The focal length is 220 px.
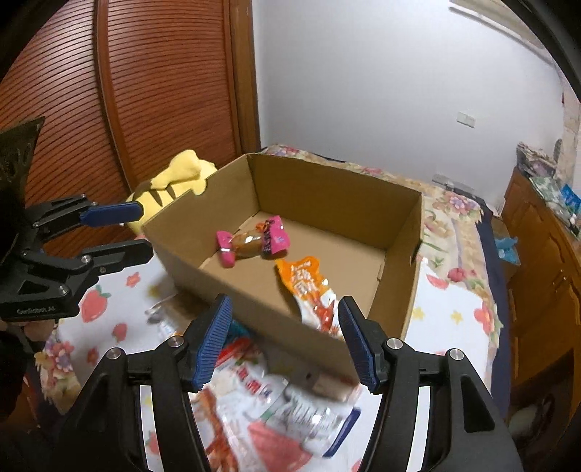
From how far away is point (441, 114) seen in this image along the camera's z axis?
1.260 metres

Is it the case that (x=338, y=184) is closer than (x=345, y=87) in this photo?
Yes

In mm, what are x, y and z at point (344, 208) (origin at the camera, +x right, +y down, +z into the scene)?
(98, -52, 352)

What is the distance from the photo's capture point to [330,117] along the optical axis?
1802mm

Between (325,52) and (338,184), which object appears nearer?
(338,184)

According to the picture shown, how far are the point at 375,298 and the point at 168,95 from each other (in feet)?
3.430

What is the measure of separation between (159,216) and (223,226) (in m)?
0.132

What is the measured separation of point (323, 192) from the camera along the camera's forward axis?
1.166 ft

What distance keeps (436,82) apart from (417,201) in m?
1.762

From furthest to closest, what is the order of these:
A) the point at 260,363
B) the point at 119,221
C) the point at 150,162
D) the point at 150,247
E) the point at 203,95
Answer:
the point at 203,95 → the point at 150,162 → the point at 260,363 → the point at 119,221 → the point at 150,247

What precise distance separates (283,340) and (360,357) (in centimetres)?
14.7

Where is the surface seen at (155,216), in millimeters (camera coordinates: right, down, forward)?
(-170, -31, 259)

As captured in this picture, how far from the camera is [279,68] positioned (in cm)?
165.3

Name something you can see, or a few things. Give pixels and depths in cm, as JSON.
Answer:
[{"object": "orange snack packet", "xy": [309, 291], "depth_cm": 29.4}, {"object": "box", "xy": [327, 196], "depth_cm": 35.6}, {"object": "blurred red-and-white snack bag", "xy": [261, 399], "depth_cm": 20.3}]

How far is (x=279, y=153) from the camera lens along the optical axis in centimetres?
131.1

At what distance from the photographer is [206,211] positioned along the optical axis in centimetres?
33.6

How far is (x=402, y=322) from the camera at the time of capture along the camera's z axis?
14.7 cm

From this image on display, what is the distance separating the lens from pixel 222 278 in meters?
0.334
